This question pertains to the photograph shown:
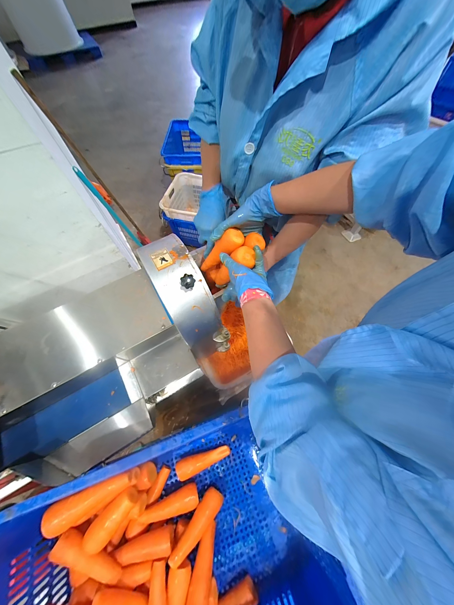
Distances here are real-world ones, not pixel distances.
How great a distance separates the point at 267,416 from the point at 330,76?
49.9cm

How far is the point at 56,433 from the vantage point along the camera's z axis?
552mm

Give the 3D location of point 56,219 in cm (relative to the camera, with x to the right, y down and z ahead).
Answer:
(-62.1, -30.4, 73.3)

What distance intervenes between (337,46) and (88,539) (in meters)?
0.996

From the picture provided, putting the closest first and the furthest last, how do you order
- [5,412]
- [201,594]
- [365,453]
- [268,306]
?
[365,453] < [268,306] < [201,594] < [5,412]

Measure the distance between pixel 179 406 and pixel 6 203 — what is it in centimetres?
116.6

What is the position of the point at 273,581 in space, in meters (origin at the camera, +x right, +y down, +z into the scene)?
(0.114, 0.685, 0.493)

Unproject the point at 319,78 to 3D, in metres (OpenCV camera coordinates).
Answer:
(0.140, -0.339, 0.304)

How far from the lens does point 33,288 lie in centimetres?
87.2

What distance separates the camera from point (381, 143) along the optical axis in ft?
1.076

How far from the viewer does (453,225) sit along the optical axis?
0.219m

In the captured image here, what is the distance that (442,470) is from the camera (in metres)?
0.117

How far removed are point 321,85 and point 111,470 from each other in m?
0.742

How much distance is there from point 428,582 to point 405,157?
0.358 m

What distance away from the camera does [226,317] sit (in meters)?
1.192

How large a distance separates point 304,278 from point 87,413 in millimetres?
1529

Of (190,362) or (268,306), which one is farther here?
(190,362)

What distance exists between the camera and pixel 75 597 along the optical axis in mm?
438

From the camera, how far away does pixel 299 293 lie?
1.534 meters

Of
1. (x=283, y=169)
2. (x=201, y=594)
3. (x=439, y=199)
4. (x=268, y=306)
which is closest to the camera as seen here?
(x=439, y=199)

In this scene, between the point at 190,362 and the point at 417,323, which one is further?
the point at 190,362

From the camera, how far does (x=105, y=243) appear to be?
89.4 cm

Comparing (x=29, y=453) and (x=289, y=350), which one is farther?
(x=29, y=453)
